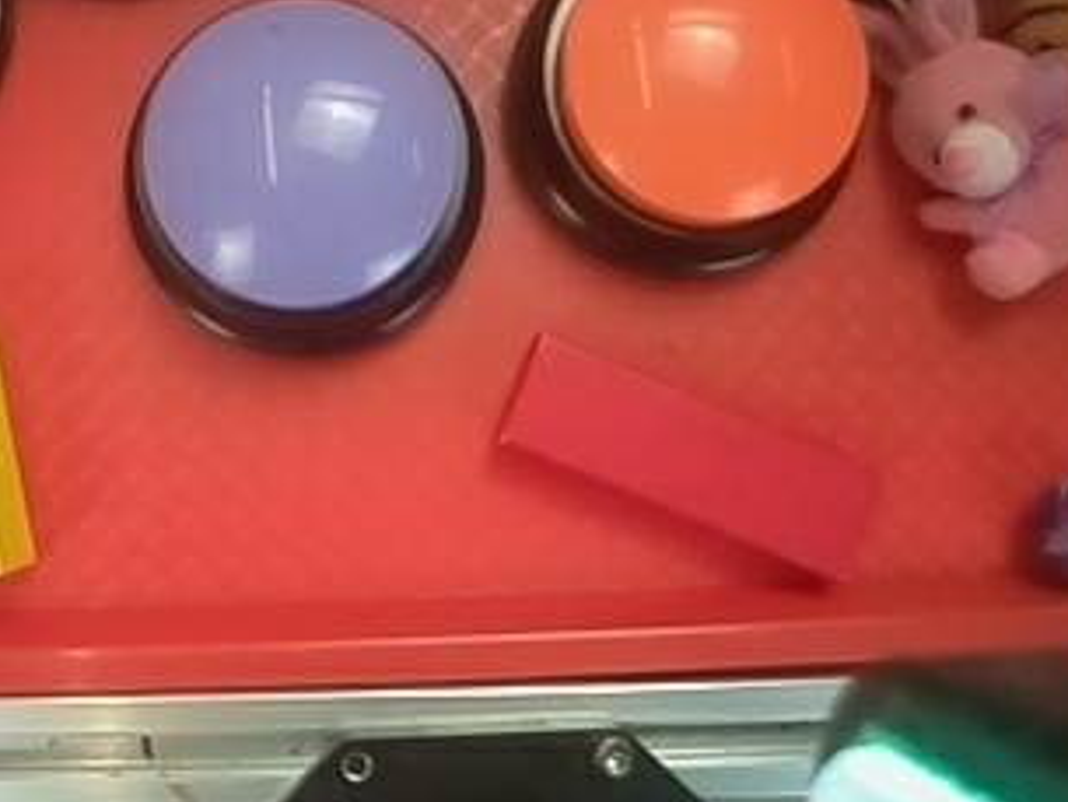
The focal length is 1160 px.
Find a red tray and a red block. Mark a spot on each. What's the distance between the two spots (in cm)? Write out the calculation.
Red tray: at (379, 593), depth ≈ 26.9 cm
Red block: at (691, 457), depth ≈ 26.1 cm
Difference in the image plane ≈ 7.7 cm
Depth difference = 26.9 - 26.1 = 0.8 cm
Distance = √(difference in the image plane² + depth difference²) = √(7.7² + 0.8²) = 7.7 cm
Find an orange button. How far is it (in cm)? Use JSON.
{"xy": [709, 78], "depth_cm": 24.5}
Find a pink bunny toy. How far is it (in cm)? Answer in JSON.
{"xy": [1013, 141], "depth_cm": 25.1}
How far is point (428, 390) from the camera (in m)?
0.27
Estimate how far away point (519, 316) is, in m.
0.27
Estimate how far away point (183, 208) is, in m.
0.25
